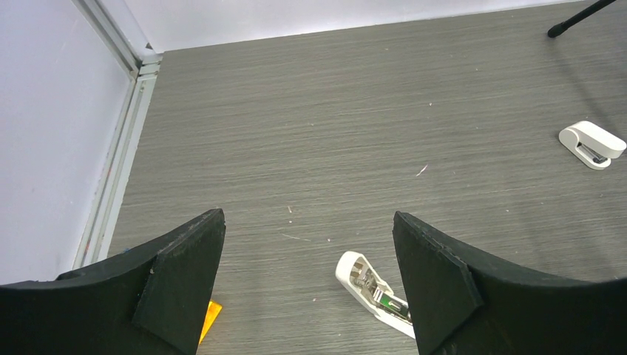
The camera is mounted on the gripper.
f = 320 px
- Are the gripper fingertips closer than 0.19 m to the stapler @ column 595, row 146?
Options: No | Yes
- No
